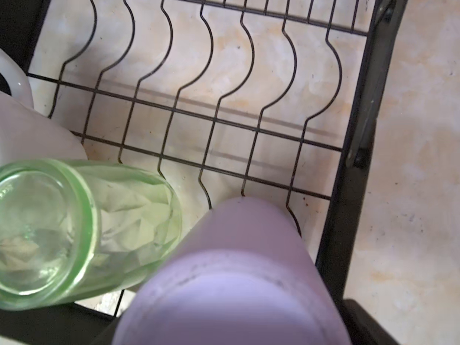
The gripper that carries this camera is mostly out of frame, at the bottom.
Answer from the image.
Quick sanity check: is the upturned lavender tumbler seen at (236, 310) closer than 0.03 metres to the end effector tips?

no

